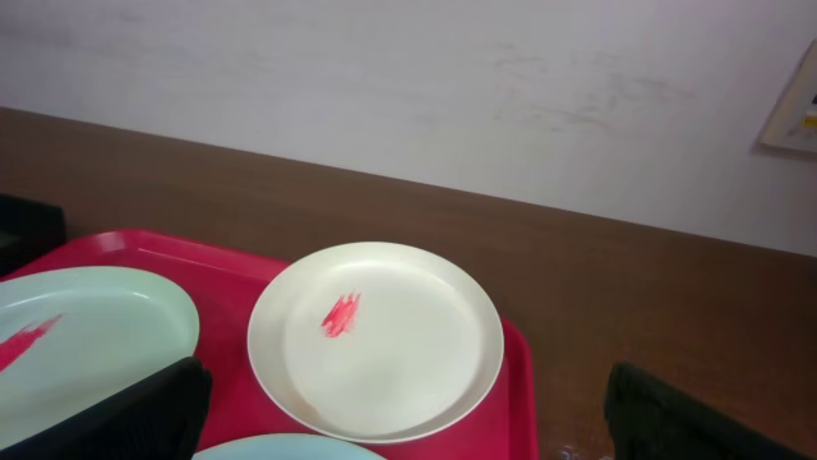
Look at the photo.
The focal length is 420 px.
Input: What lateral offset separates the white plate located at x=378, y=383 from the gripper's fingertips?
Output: left: 0.8 inches
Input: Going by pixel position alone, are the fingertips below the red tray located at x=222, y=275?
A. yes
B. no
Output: A
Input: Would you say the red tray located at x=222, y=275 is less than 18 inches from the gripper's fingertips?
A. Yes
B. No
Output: A
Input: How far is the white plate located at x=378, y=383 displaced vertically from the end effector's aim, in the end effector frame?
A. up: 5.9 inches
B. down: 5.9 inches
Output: B
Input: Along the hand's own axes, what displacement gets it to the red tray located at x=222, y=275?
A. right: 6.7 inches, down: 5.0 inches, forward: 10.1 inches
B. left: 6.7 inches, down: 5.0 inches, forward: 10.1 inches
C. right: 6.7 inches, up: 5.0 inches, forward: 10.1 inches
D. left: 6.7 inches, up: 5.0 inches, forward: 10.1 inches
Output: B
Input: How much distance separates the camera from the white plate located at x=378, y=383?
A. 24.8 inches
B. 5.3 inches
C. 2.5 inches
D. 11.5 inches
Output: D
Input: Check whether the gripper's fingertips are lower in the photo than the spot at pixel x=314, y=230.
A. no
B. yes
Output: B
